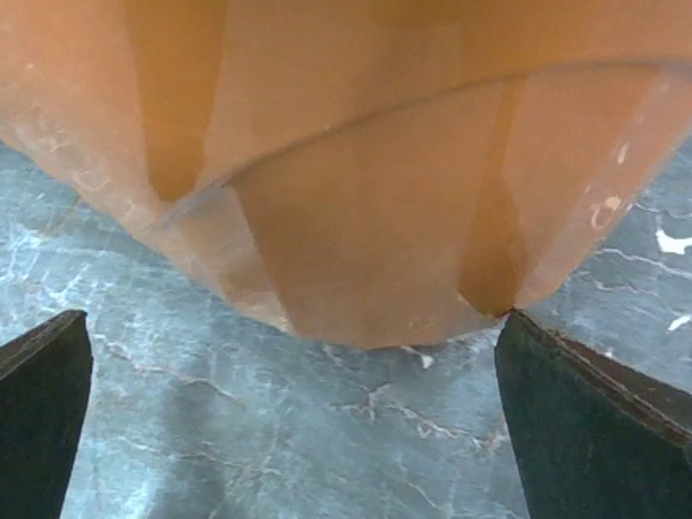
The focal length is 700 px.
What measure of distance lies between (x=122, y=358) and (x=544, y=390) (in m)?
0.115

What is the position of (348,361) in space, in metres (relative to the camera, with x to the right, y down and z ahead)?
(0.000, 0.027, 0.185)

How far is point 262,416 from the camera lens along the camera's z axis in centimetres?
18.0

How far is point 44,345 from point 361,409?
0.087m

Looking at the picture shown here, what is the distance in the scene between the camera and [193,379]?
0.606 ft

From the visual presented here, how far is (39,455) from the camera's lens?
115 millimetres

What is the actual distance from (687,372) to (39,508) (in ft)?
0.501

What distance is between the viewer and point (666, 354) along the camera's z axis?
18.3cm

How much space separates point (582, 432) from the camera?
10.7 cm

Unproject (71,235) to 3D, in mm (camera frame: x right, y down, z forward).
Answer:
(-82, -7, 204)

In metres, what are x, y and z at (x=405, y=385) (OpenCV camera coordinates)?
(0.015, 0.032, 0.182)

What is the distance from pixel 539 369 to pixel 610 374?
0.018 metres

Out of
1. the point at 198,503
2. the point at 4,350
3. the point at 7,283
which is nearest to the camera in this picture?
the point at 4,350

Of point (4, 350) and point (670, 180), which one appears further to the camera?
point (670, 180)

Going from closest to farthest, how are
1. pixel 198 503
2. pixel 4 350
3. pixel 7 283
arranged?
pixel 4 350
pixel 198 503
pixel 7 283

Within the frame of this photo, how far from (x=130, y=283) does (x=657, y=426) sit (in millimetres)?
149

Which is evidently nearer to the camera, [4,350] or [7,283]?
[4,350]

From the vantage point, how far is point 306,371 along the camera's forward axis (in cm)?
18.5

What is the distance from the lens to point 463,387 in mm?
181

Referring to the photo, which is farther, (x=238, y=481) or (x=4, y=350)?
(x=238, y=481)

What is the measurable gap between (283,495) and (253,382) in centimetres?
3.0

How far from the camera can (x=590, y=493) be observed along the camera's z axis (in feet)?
0.343

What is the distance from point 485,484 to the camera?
0.172m
